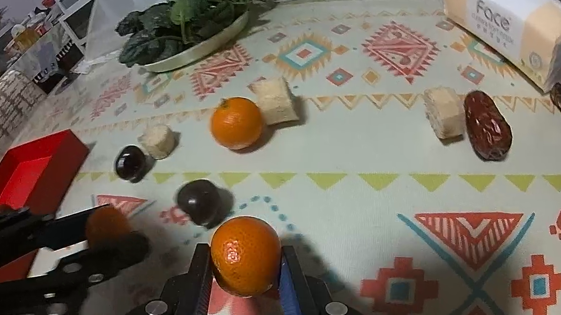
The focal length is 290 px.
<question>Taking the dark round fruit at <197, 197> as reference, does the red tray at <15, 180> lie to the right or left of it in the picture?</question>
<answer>Left</answer>
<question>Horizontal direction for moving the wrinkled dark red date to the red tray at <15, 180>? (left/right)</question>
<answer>Left</answer>
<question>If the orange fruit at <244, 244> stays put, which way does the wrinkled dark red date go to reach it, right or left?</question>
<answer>Left</answer>
